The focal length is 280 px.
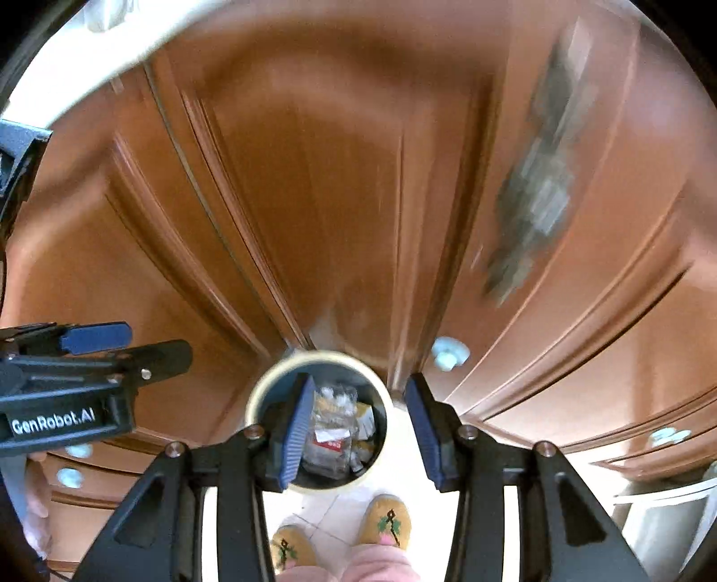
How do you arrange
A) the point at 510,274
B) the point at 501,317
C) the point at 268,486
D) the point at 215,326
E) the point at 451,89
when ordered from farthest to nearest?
the point at 215,326, the point at 501,317, the point at 510,274, the point at 451,89, the point at 268,486

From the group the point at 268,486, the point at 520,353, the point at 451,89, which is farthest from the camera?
the point at 520,353

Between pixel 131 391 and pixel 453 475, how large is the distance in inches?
4.74

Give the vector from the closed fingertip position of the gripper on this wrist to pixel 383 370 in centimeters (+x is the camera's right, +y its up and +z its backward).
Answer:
(3.8, -6.5, -30.9)

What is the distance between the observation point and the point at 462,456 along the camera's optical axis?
69 millimetres

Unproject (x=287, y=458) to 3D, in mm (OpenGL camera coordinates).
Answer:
(-22, -46, -74)

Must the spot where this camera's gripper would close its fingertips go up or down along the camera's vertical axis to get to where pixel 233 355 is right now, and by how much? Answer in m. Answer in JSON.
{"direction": "down", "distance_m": 0.052}

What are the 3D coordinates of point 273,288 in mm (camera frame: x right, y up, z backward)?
(-131, 30, -404)

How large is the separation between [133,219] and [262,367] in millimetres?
432

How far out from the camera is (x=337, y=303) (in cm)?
33.5

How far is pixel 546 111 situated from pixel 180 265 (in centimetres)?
38.4

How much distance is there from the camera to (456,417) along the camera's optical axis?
8.5cm

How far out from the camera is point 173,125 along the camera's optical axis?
0.17 meters

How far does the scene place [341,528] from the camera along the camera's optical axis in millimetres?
470

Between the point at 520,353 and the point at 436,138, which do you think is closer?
the point at 436,138

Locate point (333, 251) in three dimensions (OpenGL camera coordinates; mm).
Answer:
(-23, 52, -248)

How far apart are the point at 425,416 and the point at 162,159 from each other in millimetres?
320

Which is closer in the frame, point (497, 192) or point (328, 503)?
point (497, 192)

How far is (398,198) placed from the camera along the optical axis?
0.522 feet

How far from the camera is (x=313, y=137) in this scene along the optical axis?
14.7 centimetres

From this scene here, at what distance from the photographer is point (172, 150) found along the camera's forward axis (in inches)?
7.95

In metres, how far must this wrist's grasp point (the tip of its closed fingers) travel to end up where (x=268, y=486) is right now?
0.07

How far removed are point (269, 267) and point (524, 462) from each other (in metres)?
0.34

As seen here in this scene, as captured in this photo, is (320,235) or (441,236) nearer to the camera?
(441,236)

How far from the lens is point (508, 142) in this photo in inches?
3.66

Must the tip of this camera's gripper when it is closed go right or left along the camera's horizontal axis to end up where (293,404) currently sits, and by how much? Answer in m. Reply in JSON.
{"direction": "left", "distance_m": 0.026}

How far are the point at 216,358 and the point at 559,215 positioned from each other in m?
0.50
